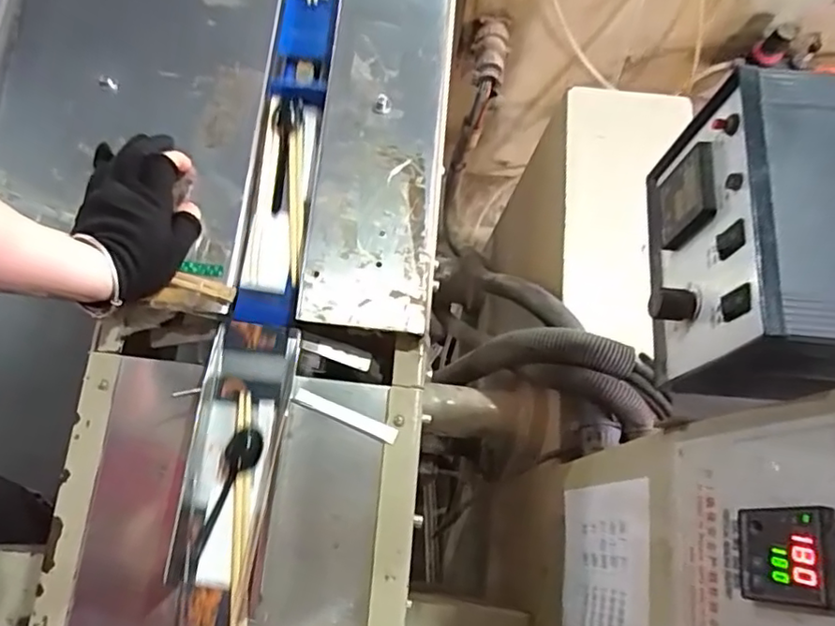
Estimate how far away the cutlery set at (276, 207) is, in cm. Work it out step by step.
Opposite edges: (299, 99), (267, 293)
Actual size ≈ 18.4 cm
Size in pixels = √((299 - 267)² + (293 - 99)²) = 197 px
Focal length ≈ 600 px
Depth = focal length × actual size / size in pixels = 600 × 18.4 / 197 = 56.0 cm
